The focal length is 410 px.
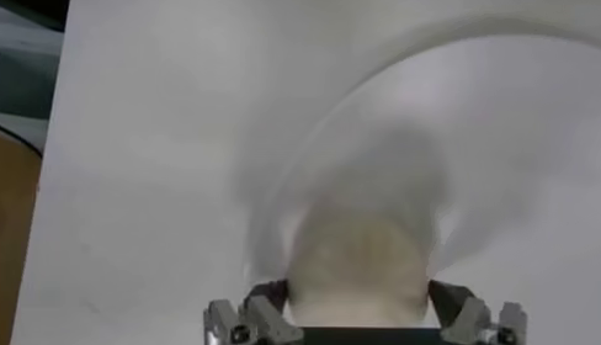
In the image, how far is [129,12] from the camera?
26.6 centimetres

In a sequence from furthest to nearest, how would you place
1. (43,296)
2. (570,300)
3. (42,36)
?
1. (42,36)
2. (43,296)
3. (570,300)

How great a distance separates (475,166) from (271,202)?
4.81 inches

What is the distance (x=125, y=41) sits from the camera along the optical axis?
265mm

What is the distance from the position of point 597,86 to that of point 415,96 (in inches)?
4.31

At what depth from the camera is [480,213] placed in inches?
9.13

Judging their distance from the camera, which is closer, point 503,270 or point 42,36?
point 503,270

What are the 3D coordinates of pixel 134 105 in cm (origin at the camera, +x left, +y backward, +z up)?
(9.9, -26.0, 4.0)

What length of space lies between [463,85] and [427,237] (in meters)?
0.09

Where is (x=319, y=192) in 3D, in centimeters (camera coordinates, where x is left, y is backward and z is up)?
(-1.2, -23.8, -1.2)

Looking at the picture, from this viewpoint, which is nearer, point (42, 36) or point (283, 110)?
point (283, 110)

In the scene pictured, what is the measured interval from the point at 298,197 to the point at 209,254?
0.06m

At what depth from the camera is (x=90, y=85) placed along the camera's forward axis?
0.866 feet

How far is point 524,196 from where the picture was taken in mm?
230

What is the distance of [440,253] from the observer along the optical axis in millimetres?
232

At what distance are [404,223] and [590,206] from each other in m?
0.11

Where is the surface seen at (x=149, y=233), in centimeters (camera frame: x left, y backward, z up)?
(9.0, -25.2, -3.7)

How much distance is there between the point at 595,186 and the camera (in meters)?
0.23

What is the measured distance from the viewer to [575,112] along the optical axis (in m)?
0.23

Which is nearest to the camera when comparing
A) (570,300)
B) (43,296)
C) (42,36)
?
(570,300)

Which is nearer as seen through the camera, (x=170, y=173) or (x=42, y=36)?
(x=170, y=173)

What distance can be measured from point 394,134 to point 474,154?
0.05m

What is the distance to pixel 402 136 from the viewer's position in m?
0.24
